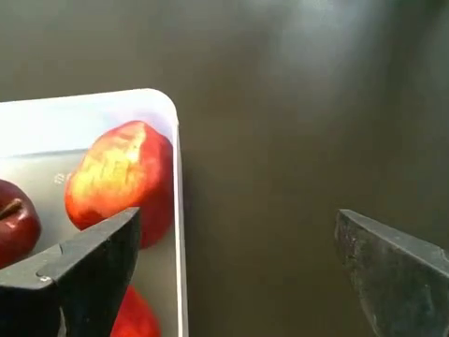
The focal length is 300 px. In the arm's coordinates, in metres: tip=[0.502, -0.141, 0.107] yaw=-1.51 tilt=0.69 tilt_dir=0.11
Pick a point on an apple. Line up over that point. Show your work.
Apple: pixel (121, 178)
Spot straight below the gripper: (232, 250)
Offset right in the picture ≈ -0.060 m
Offset up in the picture ≈ 0.032 m
Picture right, in the arm's axes = (cos(yaw), sin(yaw)) = (cos(-1.51), sin(-1.51)) = (0.061, -0.998)
Picture up, in the arm's axes = (-sin(yaw), cos(yaw)) = (0.998, 0.061)
Move = offset right × picture right + offset up × picture up = -0.060 × (0.061, -0.998) + 0.032 × (0.998, 0.061) = (0.028, 0.062) m
Target = tip + move = (0.502, -0.141) + (0.028, 0.062) = (0.530, -0.079) m
Length of the move = √(0.028² + 0.062²) = 0.068 m
Lined up before moving (within 0.02 m)? 0.068 ≥ 0.02, so no
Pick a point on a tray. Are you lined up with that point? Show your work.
Tray: pixel (42, 143)
Spot straight below the gripper: (232, 250)
Offset right in the picture ≈ -0.136 m
Offset up in the picture ≈ 0.073 m
Picture right, in the arm's axes = (cos(yaw), sin(yaw)) = (cos(-1.51), sin(-1.51)) = (0.061, -0.998)
Picture up, in the arm's axes = (-sin(yaw), cos(yaw)) = (0.998, 0.061)
Move = offset right × picture right + offset up × picture up = -0.136 × (0.061, -0.998) + 0.073 × (0.998, 0.061) = (0.065, 0.140) m
Target = tip + move = (0.502, -0.141) + (0.065, 0.140) = (0.567, -0.001) m
Length of the move = √(0.065² + 0.140²) = 0.154 m
Lined up (within 0.02 m)? 0.154 ≥ 0.02, so no
